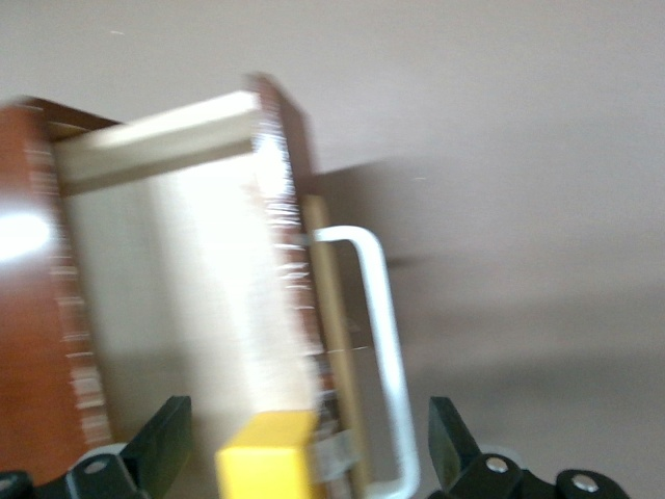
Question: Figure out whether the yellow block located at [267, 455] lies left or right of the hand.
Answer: Left.

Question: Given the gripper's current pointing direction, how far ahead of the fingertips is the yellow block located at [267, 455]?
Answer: 6 cm.

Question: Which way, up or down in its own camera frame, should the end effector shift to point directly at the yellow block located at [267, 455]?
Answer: Down.

